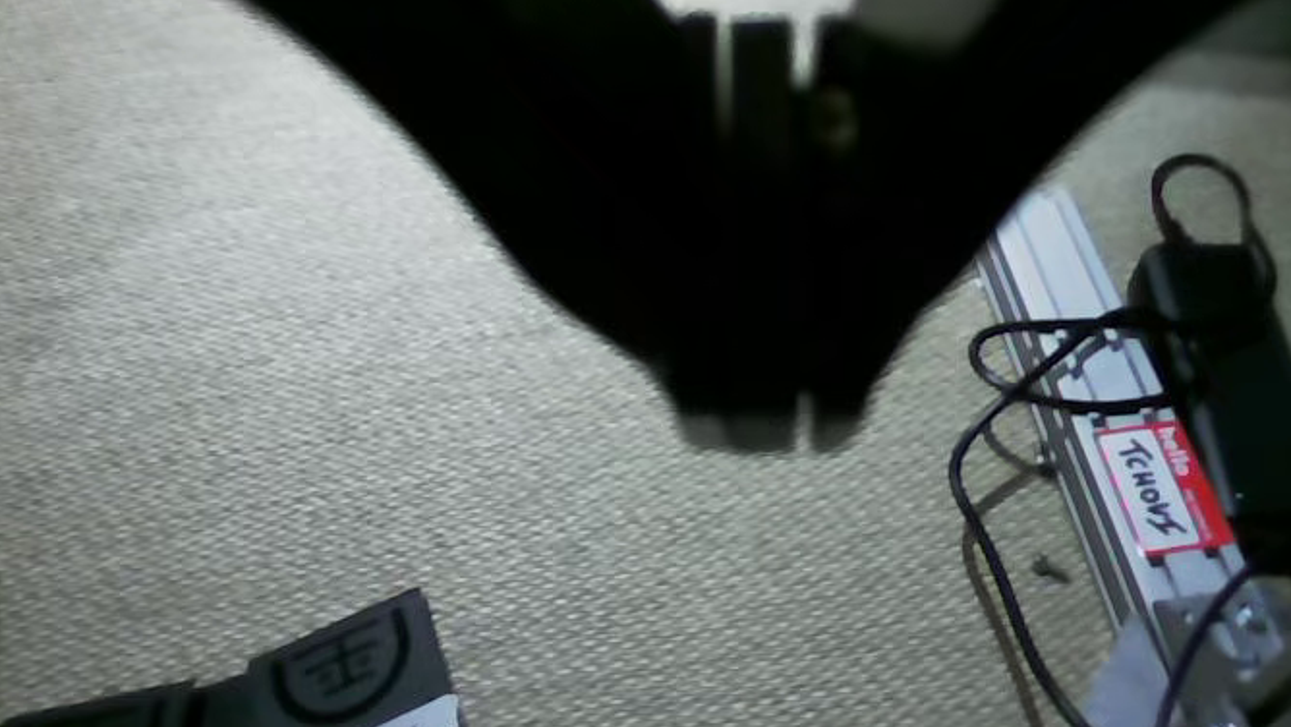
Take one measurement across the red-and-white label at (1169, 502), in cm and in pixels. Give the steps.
Actual span ~ 7.5 cm
Edges: (1136, 423), (1189, 548)
Span in pixels = sqrt((1189 - 1136)**2 + (548 - 423)**2) = 136 px
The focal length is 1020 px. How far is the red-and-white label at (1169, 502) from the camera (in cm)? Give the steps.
Depth = focal length * actual span / span in pixels = 1020 * 7.5 / 136 = 56.2 cm
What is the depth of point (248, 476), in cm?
65.1
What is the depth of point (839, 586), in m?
0.597
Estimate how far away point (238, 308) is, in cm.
73.2
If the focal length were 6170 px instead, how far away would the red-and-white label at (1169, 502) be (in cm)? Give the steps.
Depth = focal length * actual span / span in pixels = 6170 * 7.5 / 136 = 340.3 cm
